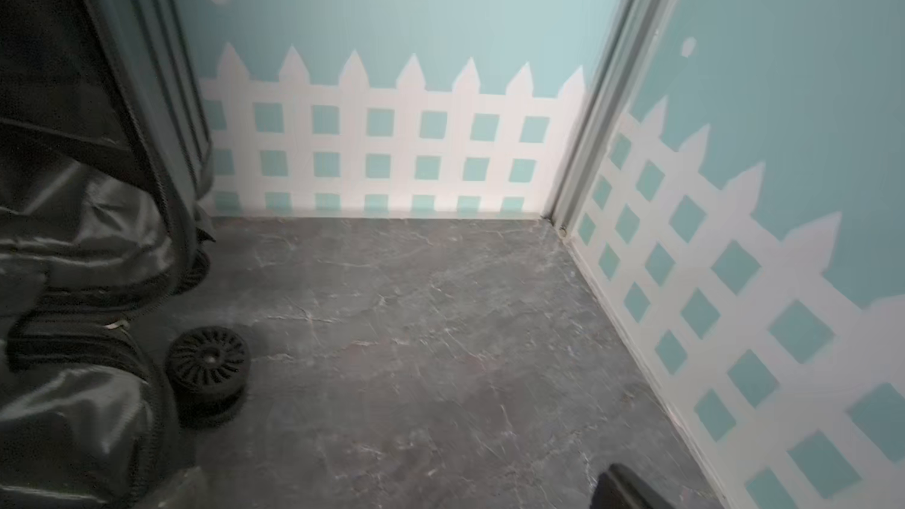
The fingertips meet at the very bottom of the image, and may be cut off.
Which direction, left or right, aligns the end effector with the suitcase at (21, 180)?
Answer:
left
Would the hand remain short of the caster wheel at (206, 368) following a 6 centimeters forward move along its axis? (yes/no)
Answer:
Yes
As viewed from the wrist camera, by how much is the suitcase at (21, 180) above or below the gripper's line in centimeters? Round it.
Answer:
up: 2
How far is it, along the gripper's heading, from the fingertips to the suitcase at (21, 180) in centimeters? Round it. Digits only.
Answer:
19
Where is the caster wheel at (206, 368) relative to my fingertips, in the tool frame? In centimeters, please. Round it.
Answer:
left: 13, down: 8, forward: 15
